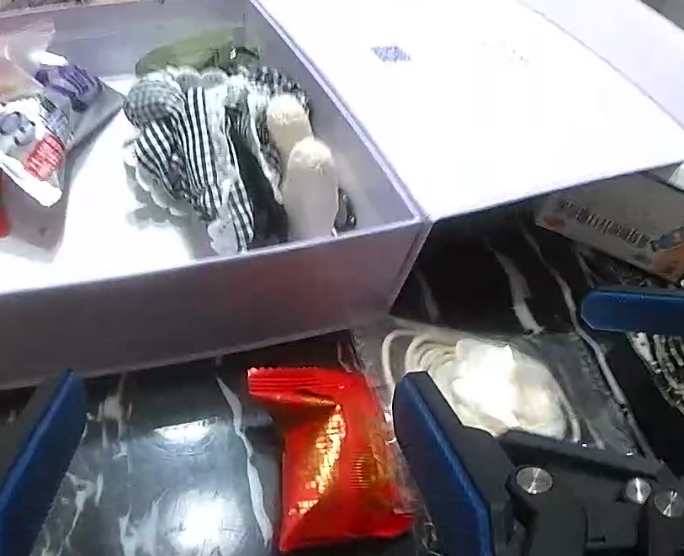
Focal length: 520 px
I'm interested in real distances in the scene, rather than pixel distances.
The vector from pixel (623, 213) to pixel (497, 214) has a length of 8 centimetres.
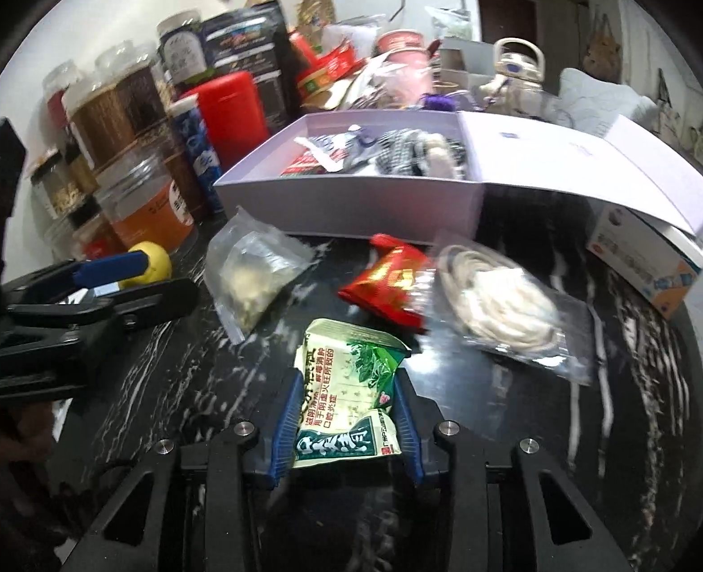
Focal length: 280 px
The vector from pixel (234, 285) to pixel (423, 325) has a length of 12 centimetres.
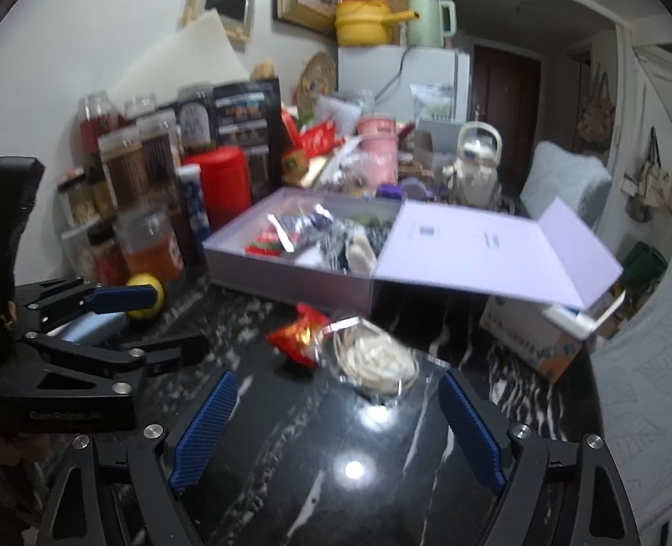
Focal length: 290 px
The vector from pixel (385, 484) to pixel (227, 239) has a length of 35 centimetres.
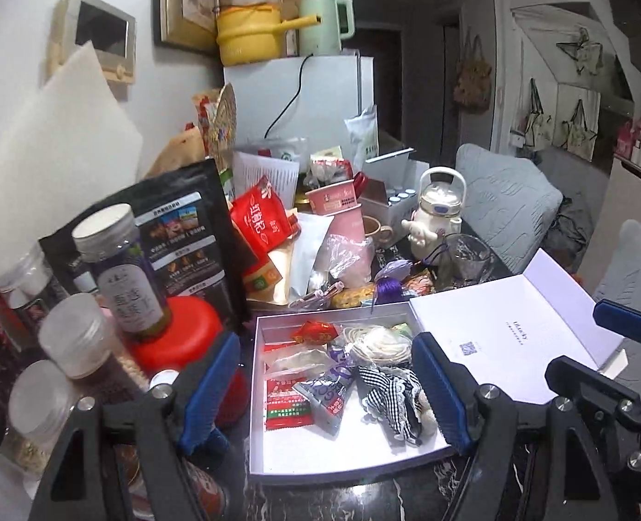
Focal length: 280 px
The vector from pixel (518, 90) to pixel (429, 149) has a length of 173 centimetres.
